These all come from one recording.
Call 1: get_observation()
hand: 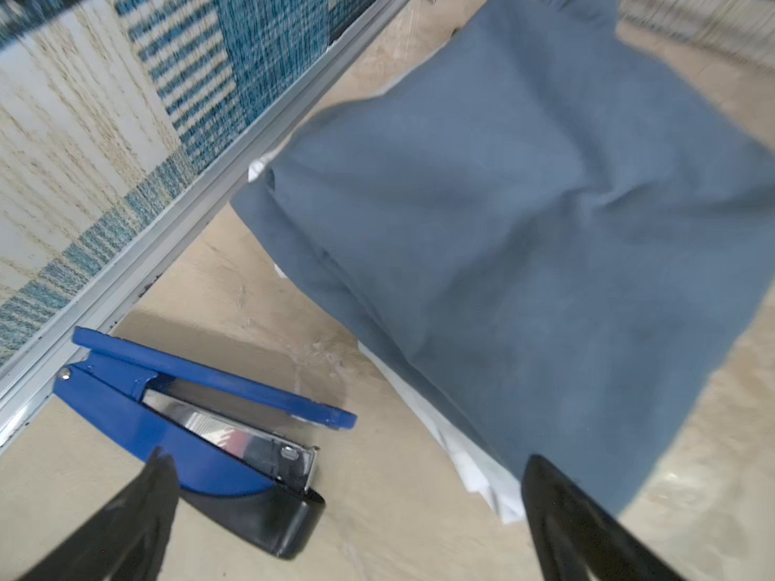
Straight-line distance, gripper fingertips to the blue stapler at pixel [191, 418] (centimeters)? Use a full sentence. From the fingertips, the distance to the blue stapler at pixel [191, 418] comes to 11.4 cm.
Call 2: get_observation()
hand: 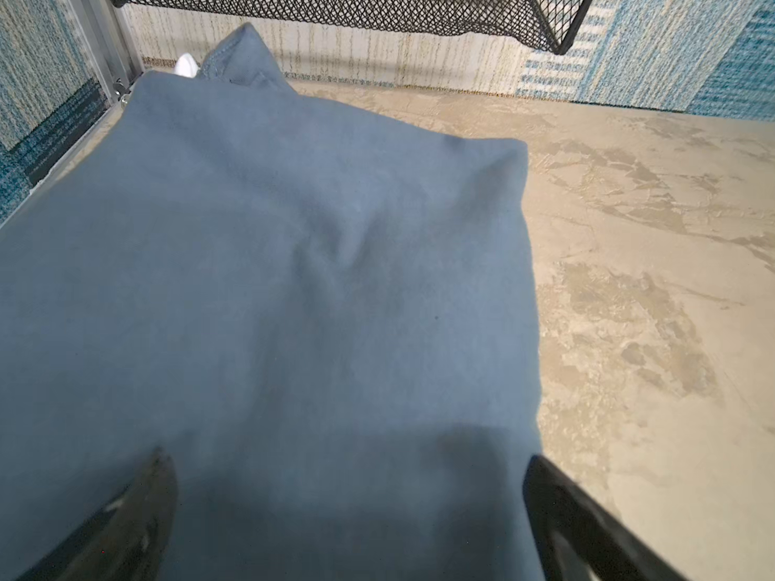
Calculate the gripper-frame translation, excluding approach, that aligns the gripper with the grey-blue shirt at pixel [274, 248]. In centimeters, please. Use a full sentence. Before approaching the grey-blue shirt at pixel [274, 248], the arm must first move 3.0 cm to the left and 2.9 cm up.
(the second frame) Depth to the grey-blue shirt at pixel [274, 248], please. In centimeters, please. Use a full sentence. The distance between the lens and the grey-blue shirt at pixel [274, 248] is 14.6 cm.
